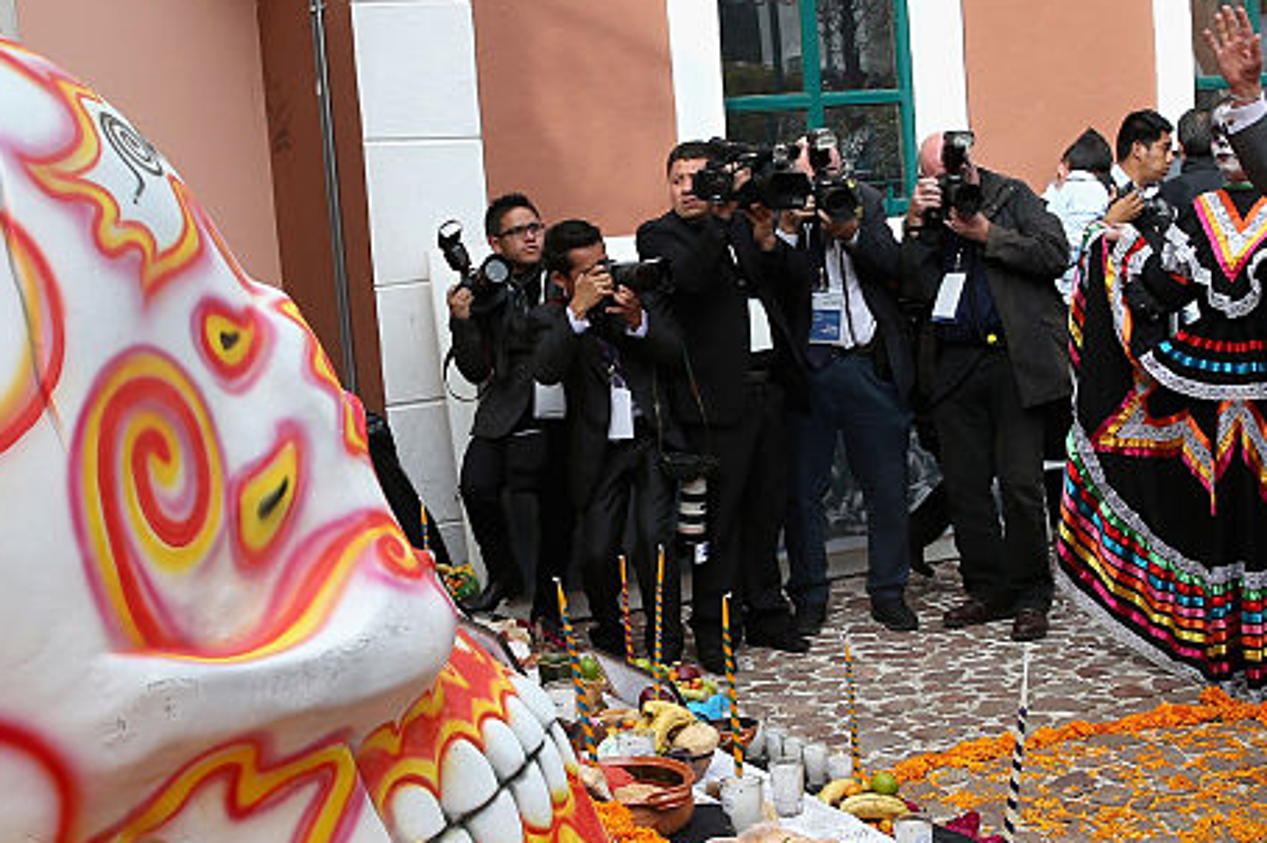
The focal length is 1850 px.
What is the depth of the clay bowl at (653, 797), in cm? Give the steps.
Edge pixels: (601, 772), (692, 772)
Real span ≈ 20.0 cm
Apparent span = 692 - 601 = 91 px
Depth = focal length × real span / apparent span = 1850 × 20.0 / 91 = 406.6 cm
